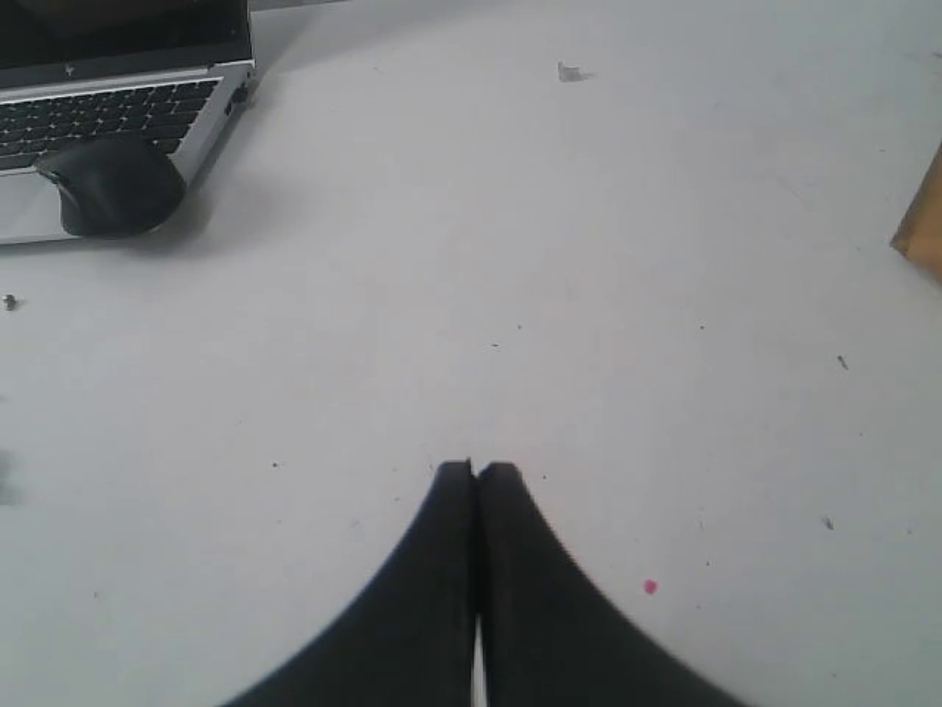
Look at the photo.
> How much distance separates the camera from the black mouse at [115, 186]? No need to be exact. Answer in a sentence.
The depth is 38 centimetres.
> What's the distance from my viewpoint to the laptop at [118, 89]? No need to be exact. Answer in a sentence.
It's about 53 centimetres away.
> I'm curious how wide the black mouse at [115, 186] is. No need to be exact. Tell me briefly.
Approximately 6 centimetres.
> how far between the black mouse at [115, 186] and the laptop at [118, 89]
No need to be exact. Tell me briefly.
Looks like 19 centimetres.
